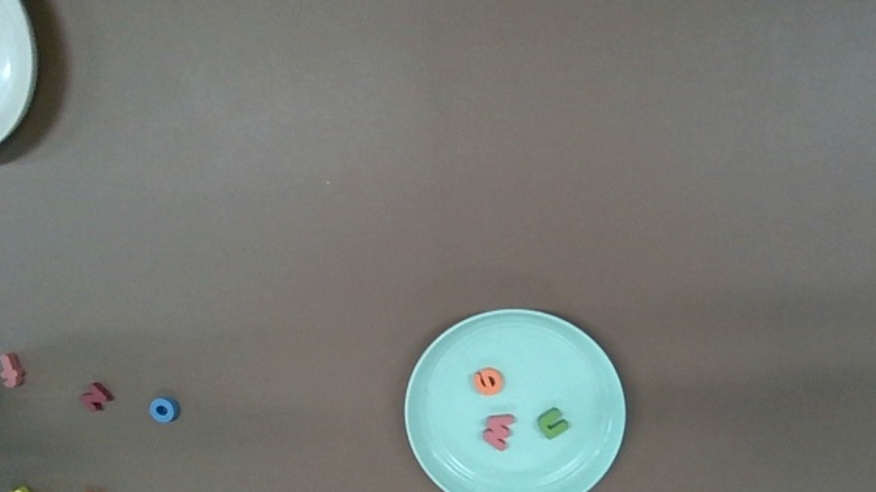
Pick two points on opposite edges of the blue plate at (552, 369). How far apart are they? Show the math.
Real size ≈ 19.7 cm
Edge pixels: (405, 412), (624, 412)
Apparent size = 624 - 405 = 219 px
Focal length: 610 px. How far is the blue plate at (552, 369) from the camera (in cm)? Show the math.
Distance from the camera = focal length * real size / apparent size = 610 * 19.7 / 219 = 54.9 cm
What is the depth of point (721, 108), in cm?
49.6
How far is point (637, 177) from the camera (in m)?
0.514
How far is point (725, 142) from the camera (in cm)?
50.2
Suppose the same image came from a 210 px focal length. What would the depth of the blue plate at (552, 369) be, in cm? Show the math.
Distance from the camera = focal length * real size / apparent size = 210 * 19.7 / 219 = 18.9 cm
